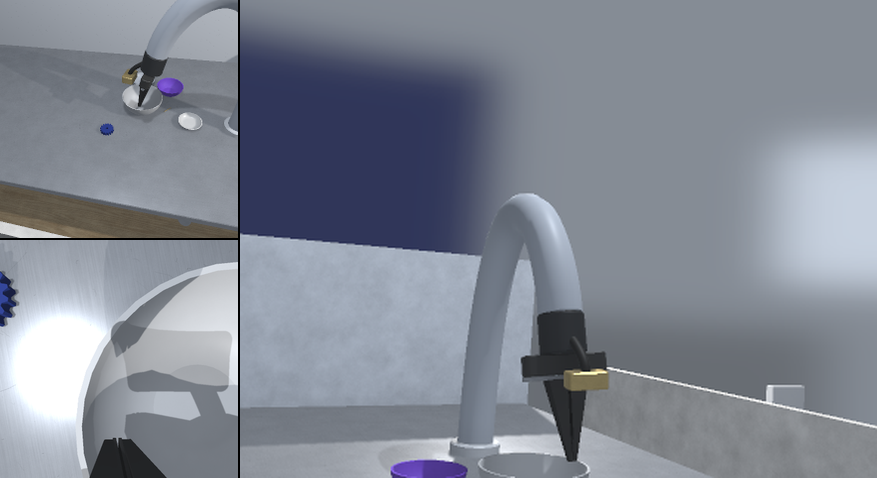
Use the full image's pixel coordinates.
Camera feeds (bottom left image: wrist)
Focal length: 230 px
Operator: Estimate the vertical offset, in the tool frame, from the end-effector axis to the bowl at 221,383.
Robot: 0.5 inches up
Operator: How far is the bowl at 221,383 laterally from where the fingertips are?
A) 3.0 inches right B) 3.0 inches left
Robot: A)
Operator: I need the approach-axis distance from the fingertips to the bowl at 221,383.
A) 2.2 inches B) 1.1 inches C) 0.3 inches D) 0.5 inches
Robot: A)
